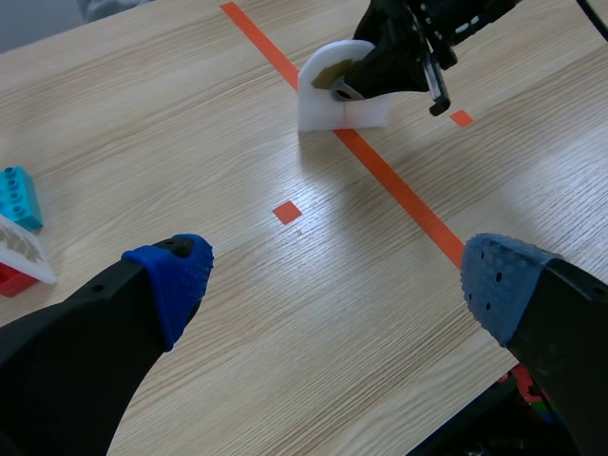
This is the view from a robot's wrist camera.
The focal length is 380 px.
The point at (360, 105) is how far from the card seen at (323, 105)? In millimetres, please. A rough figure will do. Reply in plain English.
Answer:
Close to 36 mm.
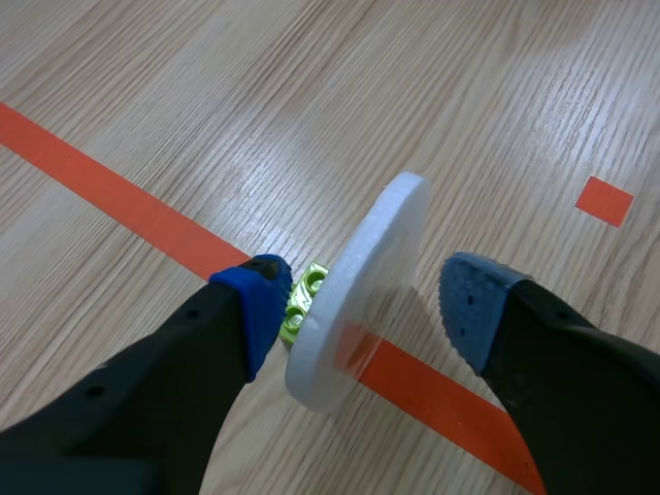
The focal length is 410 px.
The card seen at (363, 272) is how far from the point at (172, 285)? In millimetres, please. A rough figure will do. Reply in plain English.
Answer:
Close to 127 mm.
